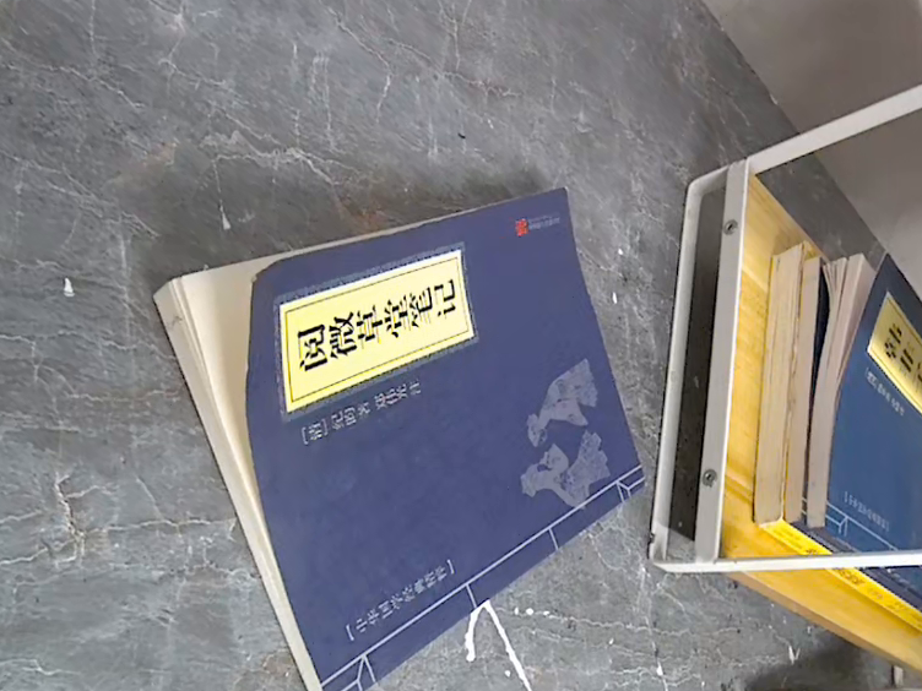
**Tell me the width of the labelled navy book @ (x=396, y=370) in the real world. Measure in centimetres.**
12.8 cm

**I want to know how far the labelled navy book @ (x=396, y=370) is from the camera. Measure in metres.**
Depth: 0.280 m.

